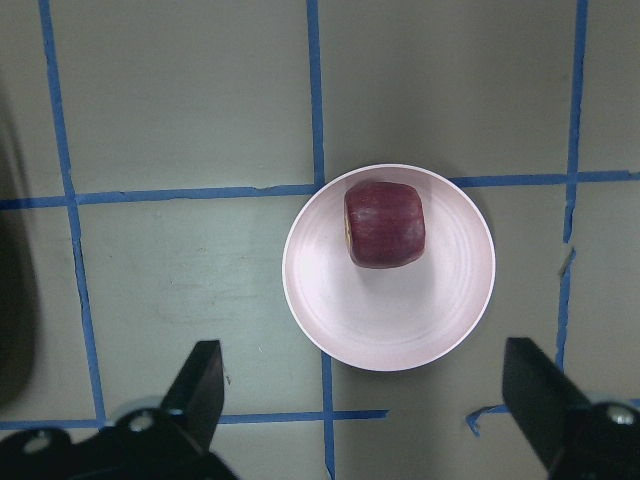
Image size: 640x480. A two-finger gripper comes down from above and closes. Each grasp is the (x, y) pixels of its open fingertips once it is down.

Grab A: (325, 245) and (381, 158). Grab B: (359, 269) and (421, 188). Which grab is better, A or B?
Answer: B

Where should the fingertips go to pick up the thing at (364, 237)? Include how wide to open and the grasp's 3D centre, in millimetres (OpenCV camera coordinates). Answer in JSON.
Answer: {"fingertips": [[336, 230], [432, 218]], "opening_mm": 85, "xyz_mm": [49, -12, 411]}

